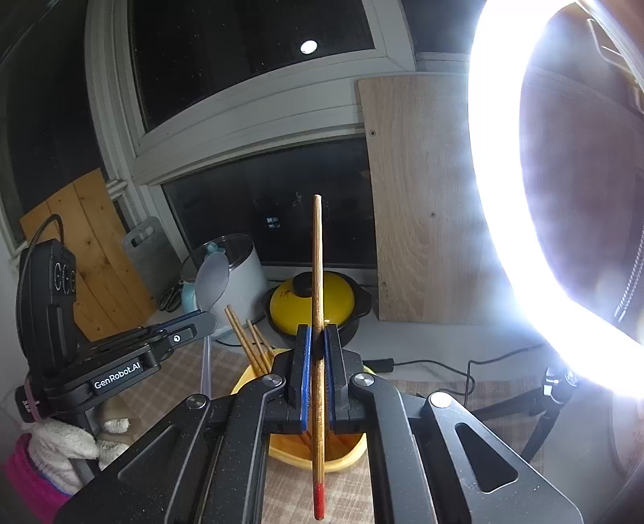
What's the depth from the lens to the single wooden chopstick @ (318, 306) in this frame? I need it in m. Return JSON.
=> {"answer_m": 0.129}
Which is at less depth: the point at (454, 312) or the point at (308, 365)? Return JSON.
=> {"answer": "point at (308, 365)"}
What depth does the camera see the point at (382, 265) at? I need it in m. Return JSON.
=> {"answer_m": 0.396}
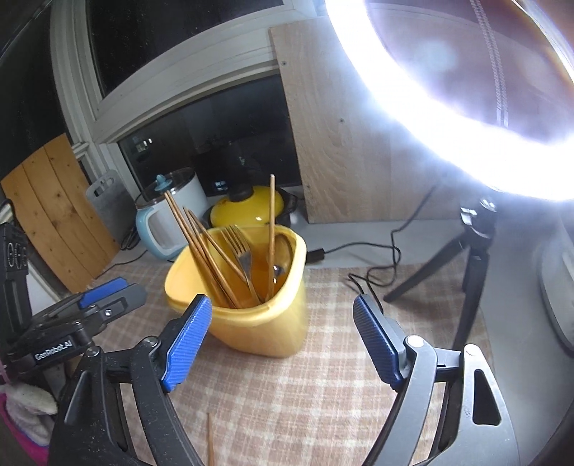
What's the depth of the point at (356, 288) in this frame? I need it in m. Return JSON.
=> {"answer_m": 0.317}
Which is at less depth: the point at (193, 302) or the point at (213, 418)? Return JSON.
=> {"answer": "point at (193, 302)"}
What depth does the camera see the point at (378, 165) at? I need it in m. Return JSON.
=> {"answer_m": 0.359}
